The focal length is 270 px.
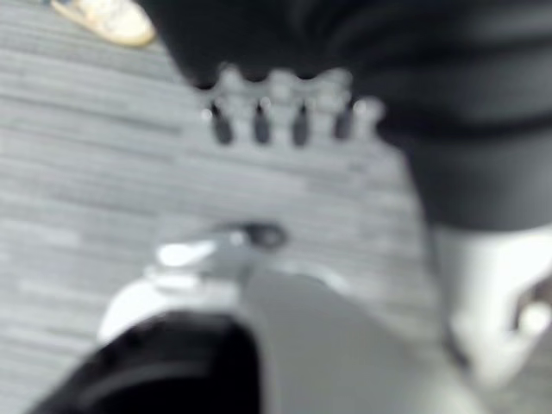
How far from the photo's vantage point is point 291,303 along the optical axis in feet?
0.626

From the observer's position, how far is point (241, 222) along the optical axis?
0.626 m

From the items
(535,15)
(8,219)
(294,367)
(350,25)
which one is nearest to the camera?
(535,15)

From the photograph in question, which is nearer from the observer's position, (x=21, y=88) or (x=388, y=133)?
(x=388, y=133)

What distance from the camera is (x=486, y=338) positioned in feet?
0.584

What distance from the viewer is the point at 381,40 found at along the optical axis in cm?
9.0

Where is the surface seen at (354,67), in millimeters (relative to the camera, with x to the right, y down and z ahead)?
(26, -55, 97)

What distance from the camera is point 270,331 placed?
161mm

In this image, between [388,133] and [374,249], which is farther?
[374,249]

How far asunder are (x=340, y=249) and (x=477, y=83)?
1.927 feet

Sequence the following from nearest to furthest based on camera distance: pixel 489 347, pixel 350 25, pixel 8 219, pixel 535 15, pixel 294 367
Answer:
pixel 535 15, pixel 350 25, pixel 294 367, pixel 489 347, pixel 8 219

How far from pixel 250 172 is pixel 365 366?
53.3 centimetres

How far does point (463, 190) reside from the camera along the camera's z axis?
11.2cm

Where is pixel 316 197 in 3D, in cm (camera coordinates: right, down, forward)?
(8.1, -5.7, 62.2)

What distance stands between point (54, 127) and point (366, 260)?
792mm

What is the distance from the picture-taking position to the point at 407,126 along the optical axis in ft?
0.309

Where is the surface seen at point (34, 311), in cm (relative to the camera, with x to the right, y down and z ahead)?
(-57.4, 20.7, 62.3)

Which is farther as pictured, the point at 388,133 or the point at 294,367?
the point at 294,367

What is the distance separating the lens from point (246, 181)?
2.048ft

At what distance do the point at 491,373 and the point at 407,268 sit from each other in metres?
0.489

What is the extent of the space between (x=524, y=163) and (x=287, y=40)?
9.4 centimetres

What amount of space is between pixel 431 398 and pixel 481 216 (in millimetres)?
94

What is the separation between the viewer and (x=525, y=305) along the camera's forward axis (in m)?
0.174
